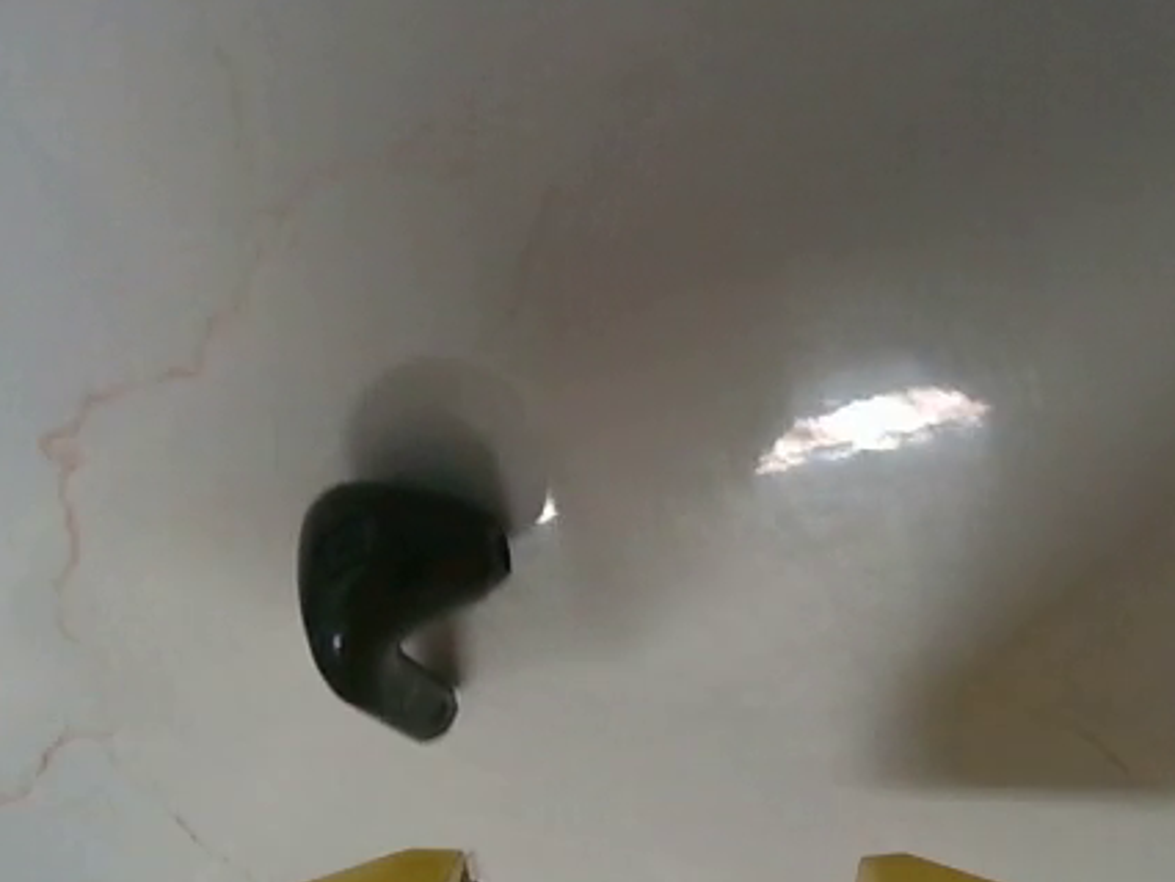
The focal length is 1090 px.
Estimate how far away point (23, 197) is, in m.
0.082
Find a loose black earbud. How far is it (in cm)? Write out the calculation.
Pixel: (401, 599)
Opposite edges: (347, 702), (429, 486)
Apparent size = √((429 - 347)² + (702 - 486)²) = 231 px
True size ≈ 2.0 cm
Depth = focal length · true size / apparent size = 1090 · 2.0 / 231 = 9.4 cm
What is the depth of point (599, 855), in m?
0.119
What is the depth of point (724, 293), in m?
0.072
